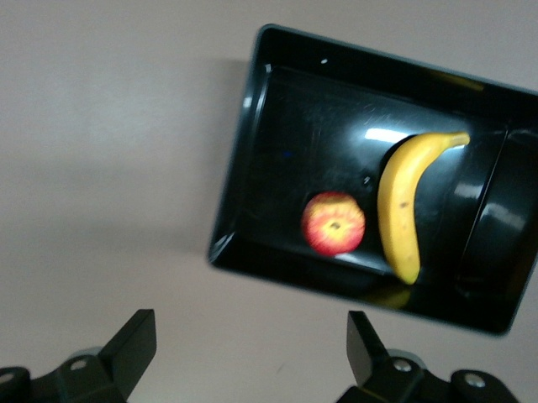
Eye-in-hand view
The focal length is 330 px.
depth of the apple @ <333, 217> 35.1 cm
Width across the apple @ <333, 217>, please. 7.0 cm
